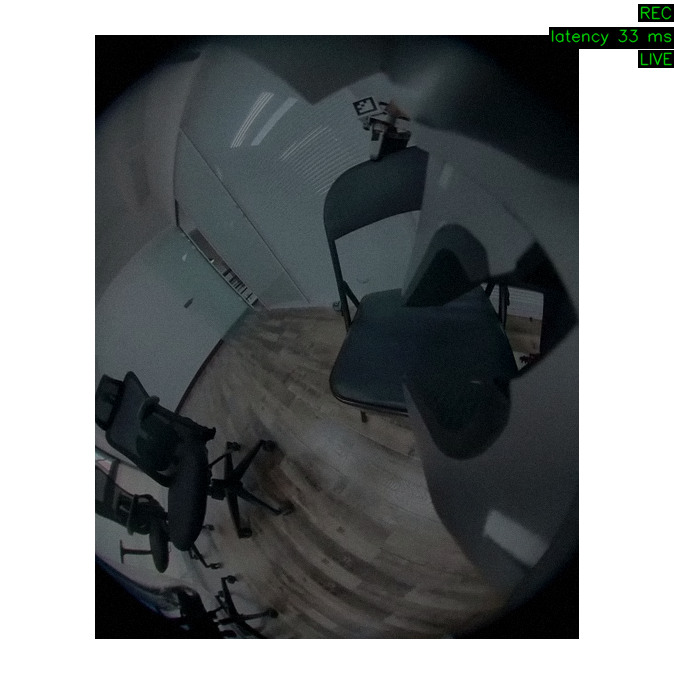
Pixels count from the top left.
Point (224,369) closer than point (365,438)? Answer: No
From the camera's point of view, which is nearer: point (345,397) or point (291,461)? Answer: Between point (345,397) and point (291,461), the one closer to the camera is point (345,397).
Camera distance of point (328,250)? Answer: The estimated depth of point (328,250) from the camera is 0.856 meters.
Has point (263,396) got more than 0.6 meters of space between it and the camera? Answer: Yes
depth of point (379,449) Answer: The estimated depth of point (379,449) from the camera is 0.478 meters.
